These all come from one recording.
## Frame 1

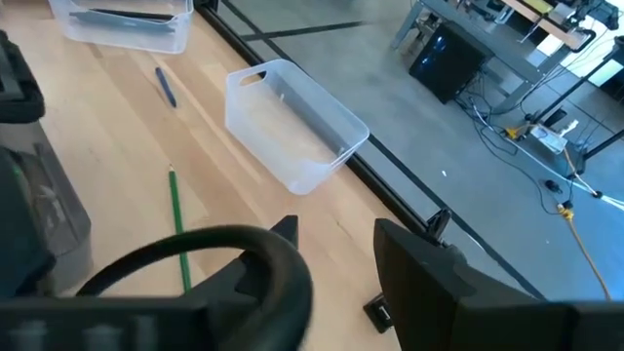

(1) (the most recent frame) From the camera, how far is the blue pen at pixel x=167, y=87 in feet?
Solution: 1.6 feet
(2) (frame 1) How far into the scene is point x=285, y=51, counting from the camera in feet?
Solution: 7.6 feet
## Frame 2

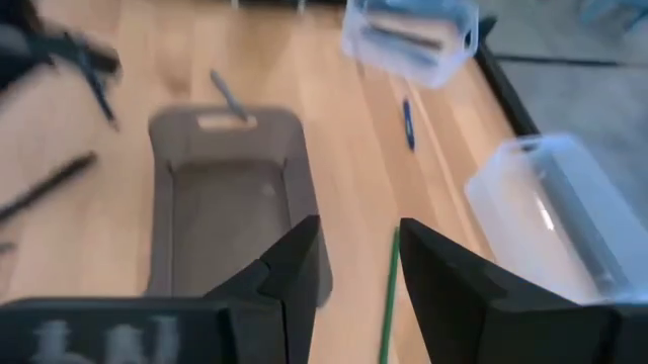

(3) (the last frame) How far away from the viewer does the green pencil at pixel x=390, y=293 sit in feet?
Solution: 1.1 feet
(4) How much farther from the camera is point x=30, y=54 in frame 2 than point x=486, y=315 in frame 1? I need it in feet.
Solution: 0.6 feet
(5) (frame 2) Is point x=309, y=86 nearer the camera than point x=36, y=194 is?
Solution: no
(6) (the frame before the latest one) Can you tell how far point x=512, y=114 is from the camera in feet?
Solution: 10.0 feet
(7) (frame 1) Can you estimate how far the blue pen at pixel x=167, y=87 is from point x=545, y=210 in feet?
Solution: 8.9 feet
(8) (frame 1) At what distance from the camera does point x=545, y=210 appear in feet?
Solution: 7.6 feet
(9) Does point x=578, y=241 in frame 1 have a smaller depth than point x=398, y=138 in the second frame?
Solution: no
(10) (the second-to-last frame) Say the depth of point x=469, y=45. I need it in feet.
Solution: 8.1 feet
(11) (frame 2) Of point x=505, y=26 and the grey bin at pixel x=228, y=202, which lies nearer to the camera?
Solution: the grey bin at pixel x=228, y=202
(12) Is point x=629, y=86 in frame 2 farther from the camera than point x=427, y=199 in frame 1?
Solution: yes
